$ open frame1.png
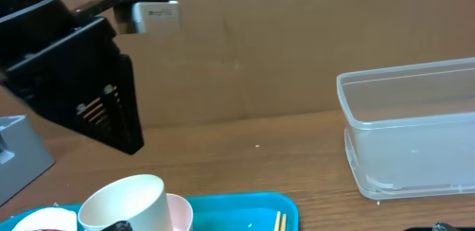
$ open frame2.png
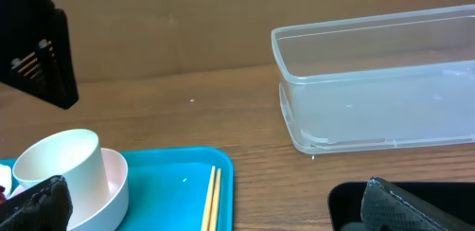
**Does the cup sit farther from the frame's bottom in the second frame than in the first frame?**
Yes.

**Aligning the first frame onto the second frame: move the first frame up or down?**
Up.

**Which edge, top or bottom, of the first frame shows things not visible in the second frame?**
Top.

